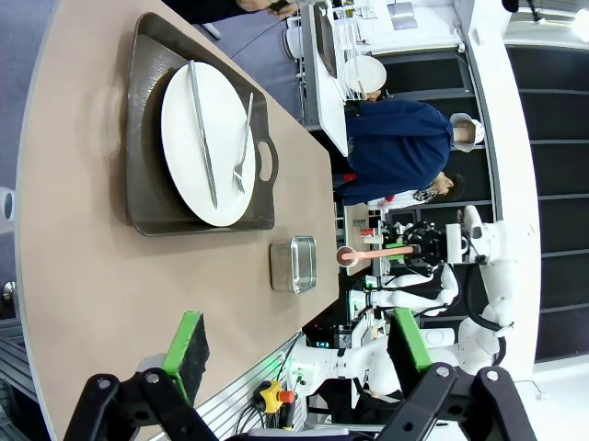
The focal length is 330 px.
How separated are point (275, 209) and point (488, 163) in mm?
3894

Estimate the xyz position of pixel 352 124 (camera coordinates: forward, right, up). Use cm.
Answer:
(205.6, 37.6, 64.9)

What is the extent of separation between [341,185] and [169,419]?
7.077ft

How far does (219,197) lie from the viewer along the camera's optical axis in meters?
0.510

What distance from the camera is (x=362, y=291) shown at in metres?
2.301

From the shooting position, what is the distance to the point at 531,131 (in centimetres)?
334.6

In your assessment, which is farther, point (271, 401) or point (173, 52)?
point (271, 401)

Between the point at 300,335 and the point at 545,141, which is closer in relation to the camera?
the point at 300,335

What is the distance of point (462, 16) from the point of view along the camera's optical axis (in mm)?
3403

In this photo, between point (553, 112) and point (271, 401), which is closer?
point (271, 401)

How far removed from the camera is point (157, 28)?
36.6cm

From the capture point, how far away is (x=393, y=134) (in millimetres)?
1927

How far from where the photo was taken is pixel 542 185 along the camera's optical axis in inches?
130.42

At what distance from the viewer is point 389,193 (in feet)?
6.746

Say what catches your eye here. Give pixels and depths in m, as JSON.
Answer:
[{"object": "table", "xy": [82, 303], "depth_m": 0.277}]

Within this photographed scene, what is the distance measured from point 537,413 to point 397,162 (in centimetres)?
303.0

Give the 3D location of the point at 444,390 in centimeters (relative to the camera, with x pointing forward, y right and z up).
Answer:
(9.0, 4.8, -5.2)

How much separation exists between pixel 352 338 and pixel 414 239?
168.3 centimetres
